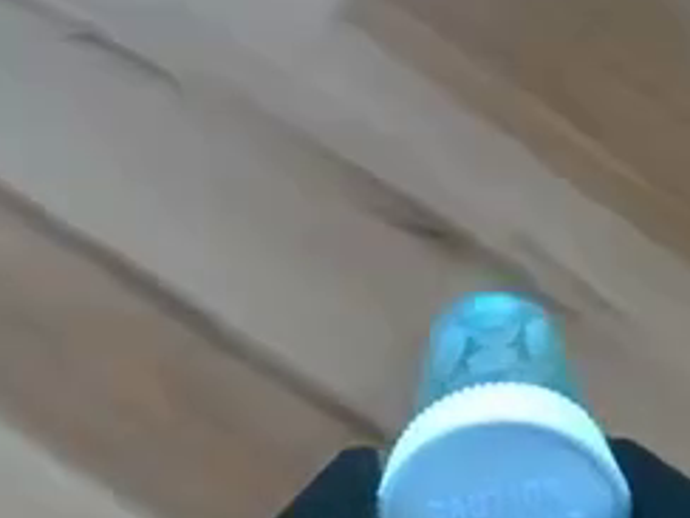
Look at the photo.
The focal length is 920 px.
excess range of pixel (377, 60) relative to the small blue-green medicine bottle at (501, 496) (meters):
0.065
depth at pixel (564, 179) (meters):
0.150
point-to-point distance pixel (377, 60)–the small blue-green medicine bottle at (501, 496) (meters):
0.086
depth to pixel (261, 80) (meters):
0.156
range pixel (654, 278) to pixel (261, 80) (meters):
0.073
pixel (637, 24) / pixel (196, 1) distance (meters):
0.071
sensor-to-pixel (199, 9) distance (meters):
0.156
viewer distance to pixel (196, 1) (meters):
0.155
